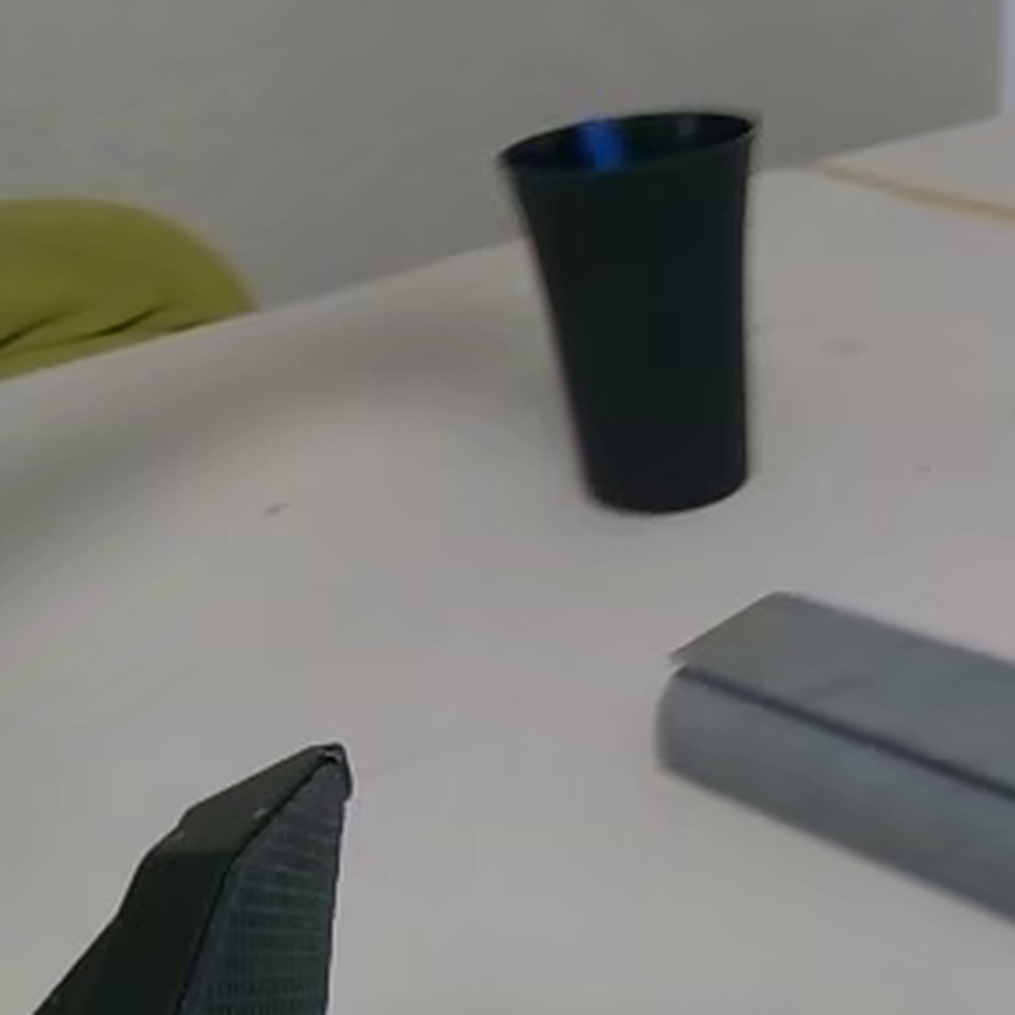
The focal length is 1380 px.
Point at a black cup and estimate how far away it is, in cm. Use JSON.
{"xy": [631, 197], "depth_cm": 38.6}
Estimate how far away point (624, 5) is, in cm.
121.7
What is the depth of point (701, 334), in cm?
42.0
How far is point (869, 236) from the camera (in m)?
0.685
